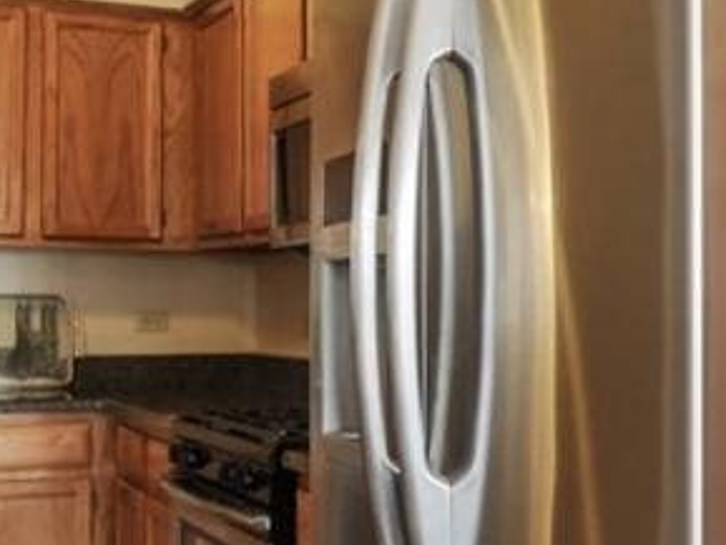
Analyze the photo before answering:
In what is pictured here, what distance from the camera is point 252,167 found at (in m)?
3.54

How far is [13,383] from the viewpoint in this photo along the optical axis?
416 cm

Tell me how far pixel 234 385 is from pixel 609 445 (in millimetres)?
3327

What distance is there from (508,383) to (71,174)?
3.08 m

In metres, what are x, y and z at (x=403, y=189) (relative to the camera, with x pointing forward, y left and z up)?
(1.28, -0.04, 0.09)

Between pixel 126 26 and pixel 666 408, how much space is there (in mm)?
3401

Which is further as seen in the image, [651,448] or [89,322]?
[89,322]

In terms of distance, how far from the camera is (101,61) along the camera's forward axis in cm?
409

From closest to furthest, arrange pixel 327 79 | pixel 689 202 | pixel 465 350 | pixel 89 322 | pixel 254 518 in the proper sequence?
pixel 689 202, pixel 465 350, pixel 327 79, pixel 254 518, pixel 89 322

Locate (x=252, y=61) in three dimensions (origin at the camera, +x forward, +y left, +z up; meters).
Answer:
(3.52, 0.31, 0.59)

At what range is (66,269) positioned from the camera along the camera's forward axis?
4316 mm

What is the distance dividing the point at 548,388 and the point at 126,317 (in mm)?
3395

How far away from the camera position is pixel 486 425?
1208mm

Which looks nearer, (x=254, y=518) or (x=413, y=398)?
(x=413, y=398)

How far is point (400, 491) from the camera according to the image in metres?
1.29

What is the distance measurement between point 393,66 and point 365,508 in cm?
55

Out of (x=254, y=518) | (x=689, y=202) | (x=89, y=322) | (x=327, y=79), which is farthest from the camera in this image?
(x=89, y=322)

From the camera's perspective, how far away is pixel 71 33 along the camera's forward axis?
406 centimetres

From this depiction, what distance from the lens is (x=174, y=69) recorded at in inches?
164

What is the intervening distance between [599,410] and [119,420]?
279 centimetres

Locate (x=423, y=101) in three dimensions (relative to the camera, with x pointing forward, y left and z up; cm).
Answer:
(128, -6, 18)

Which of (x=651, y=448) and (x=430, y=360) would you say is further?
(x=430, y=360)

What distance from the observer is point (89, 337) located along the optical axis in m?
4.32
